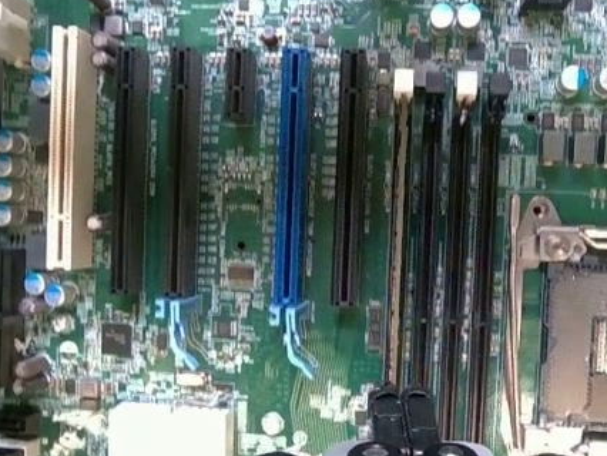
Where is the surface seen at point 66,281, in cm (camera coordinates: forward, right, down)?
(22.0, -8.9, 2.0)

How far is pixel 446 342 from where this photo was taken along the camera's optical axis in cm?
19.4

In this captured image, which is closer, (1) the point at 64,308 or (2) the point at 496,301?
(2) the point at 496,301

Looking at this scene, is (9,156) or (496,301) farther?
(9,156)

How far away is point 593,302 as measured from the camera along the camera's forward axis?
186 mm

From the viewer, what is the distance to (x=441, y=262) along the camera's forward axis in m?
0.195

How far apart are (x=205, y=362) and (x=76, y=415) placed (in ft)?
0.183

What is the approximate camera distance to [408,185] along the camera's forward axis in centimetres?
19.7

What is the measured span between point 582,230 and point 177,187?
144 millimetres

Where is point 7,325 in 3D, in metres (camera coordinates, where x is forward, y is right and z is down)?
(0.211, -0.107, 0.036)

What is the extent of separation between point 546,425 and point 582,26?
0.141 metres

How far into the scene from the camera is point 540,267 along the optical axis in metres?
0.190

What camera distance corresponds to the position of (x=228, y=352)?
0.690ft

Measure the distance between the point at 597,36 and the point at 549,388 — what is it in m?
0.125

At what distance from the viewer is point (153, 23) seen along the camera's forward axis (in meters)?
0.217

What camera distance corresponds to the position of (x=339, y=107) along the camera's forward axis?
0.198m

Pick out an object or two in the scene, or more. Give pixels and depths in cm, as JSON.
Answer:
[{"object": "green motherboard", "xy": [242, 244], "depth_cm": 20.9}]
